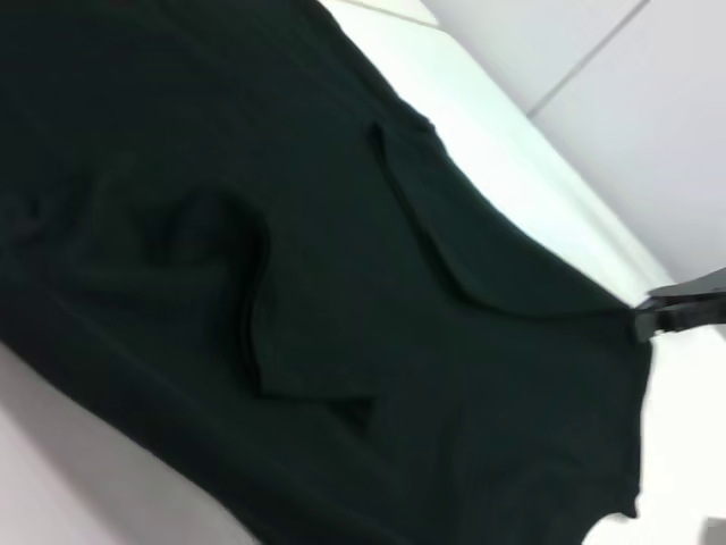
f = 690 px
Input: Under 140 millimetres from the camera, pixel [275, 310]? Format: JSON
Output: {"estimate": false}
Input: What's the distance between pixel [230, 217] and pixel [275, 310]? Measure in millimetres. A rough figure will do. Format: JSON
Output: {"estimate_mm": 56}
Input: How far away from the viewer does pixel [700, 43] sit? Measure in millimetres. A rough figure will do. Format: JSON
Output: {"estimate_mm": 796}
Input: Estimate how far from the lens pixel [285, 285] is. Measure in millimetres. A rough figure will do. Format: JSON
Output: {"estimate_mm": 330}
